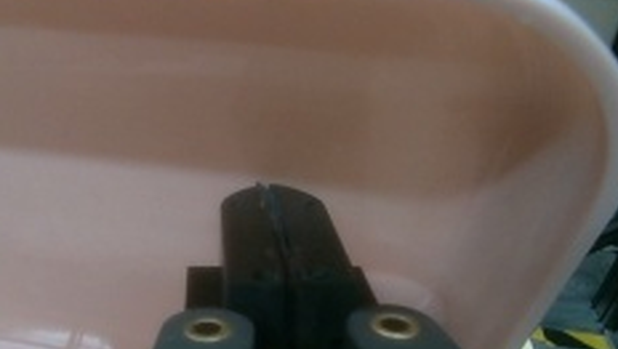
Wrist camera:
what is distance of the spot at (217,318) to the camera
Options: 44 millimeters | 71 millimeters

71 millimeters

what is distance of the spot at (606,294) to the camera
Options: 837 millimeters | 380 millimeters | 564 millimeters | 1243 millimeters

1243 millimeters

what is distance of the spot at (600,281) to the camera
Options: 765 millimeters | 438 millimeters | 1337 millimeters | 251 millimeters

1337 millimeters

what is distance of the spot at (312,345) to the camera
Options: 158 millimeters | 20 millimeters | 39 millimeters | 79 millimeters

79 millimeters

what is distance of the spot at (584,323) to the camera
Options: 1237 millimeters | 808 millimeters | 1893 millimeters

1237 millimeters

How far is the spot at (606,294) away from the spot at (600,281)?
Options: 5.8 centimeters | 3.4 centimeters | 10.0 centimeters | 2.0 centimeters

10.0 centimeters

